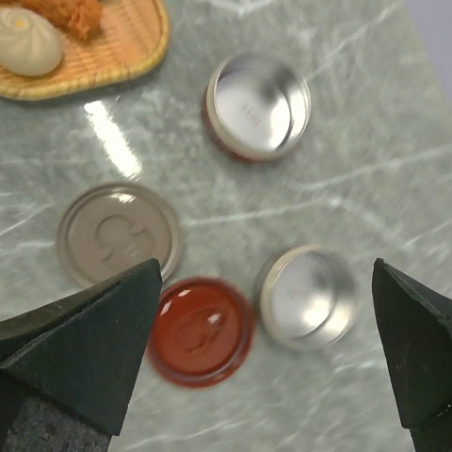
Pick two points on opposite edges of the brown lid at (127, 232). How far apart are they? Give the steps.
True size ≈ 11.6 cm
Edges: (57, 239), (179, 227)
Size in pixels = √((179 - 57)² + (239 - 227)²) = 123 px
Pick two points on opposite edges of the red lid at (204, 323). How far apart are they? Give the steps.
True size ≈ 11.6 cm
Edges: (189, 386), (215, 279)
Size in pixels = √((215 - 189)² + (386 - 279)²) = 110 px
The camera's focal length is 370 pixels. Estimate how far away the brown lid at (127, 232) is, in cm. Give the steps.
Distance from the camera = focal length · true size / size in pixels = 370 · 11.6 / 123 = 34.9 cm
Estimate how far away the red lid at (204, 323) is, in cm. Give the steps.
Distance from the camera = focal length · true size / size in pixels = 370 · 11.6 / 110 = 39.0 cm
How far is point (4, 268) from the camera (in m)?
0.338
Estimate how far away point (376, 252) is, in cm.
51.2
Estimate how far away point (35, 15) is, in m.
0.322
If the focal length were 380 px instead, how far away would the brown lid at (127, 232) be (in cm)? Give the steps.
Distance from the camera = focal length · true size / size in pixels = 380 · 11.6 / 123 = 35.8 cm
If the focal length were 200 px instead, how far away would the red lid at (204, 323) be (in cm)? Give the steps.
Distance from the camera = focal length · true size / size in pixels = 200 · 11.6 / 110 = 21.1 cm
